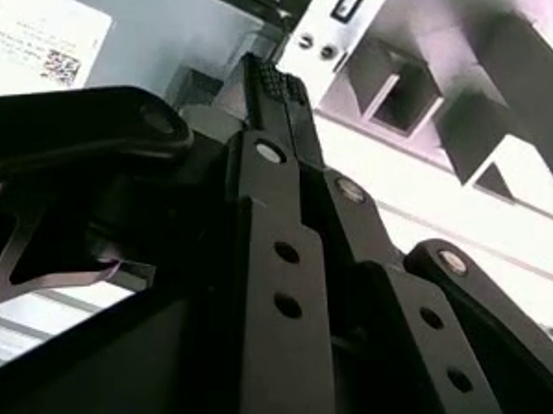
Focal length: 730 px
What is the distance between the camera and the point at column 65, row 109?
0.104 metres
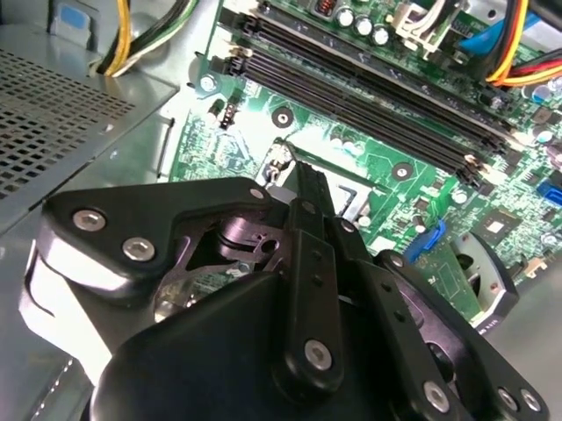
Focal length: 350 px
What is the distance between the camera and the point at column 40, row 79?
0.145 metres
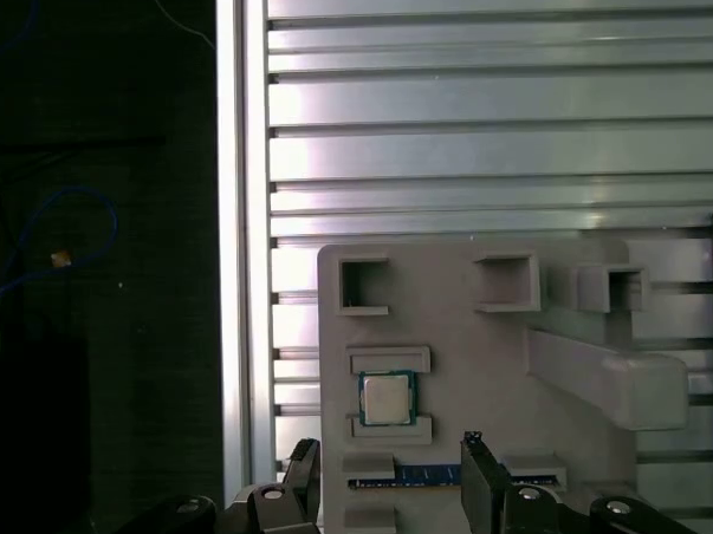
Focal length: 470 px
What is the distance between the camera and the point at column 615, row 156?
0.329 metres
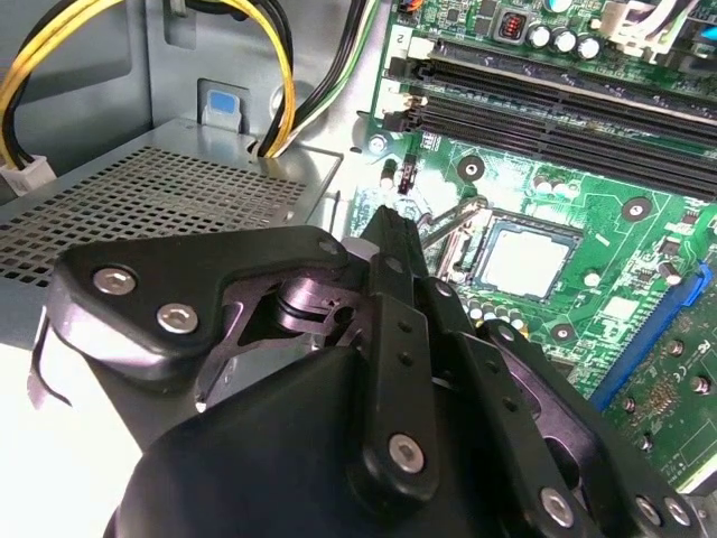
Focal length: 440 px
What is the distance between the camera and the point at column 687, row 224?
0.194 metres
